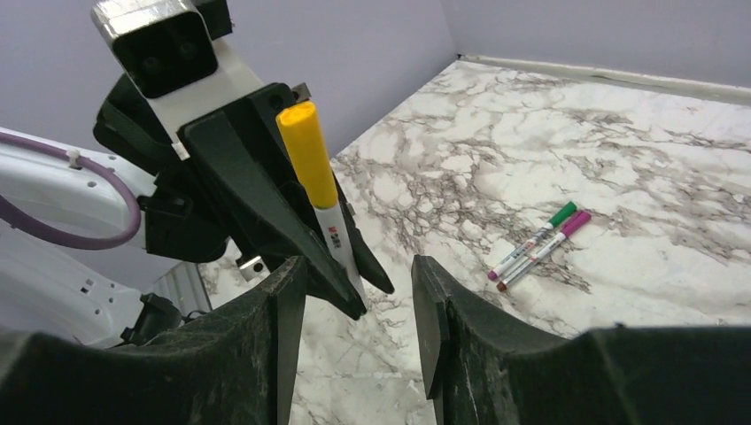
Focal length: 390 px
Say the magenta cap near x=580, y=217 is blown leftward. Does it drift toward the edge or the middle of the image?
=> the middle
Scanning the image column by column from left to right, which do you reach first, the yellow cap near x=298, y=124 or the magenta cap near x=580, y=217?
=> the yellow cap
